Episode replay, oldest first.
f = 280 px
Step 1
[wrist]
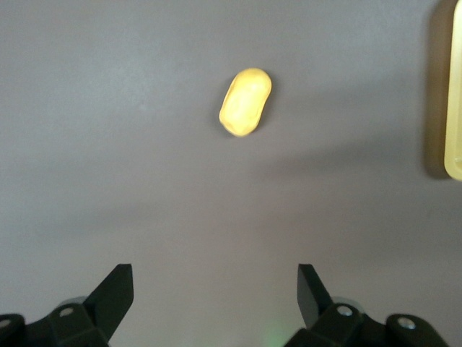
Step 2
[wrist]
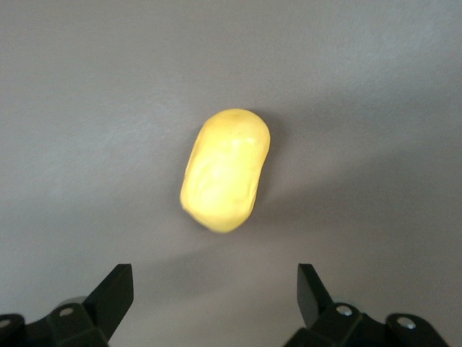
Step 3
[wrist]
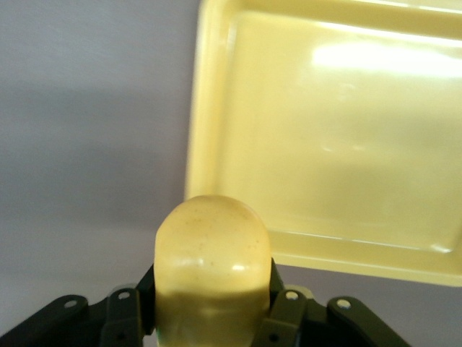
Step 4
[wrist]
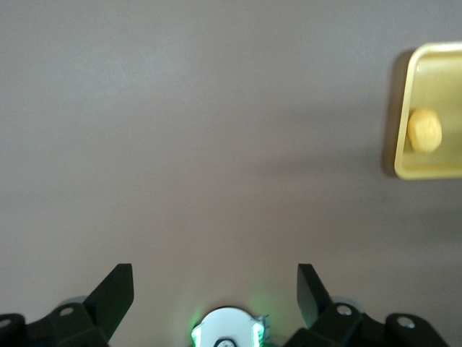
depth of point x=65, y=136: 59.7 cm
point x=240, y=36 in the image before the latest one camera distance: 25.9 cm
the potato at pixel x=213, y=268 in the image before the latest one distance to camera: 11.4 cm
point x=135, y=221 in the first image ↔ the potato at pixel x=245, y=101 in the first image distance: 28.0 cm
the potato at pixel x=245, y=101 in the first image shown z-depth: 37.9 cm
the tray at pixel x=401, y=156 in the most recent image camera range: 58.7 cm
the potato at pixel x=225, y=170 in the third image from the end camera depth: 20.6 cm
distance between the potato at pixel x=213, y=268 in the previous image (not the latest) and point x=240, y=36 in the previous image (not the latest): 22.2 cm
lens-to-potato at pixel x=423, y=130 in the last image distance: 54.8 cm
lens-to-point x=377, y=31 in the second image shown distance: 21.9 cm
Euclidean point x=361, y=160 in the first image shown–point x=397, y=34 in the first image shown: 17.9 cm
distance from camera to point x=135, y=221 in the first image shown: 48.4 cm
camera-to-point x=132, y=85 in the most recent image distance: 56.6 cm
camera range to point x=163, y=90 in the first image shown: 42.0 cm
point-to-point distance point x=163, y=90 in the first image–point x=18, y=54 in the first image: 22.4 cm
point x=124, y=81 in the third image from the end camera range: 23.7 cm
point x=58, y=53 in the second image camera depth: 23.6 cm
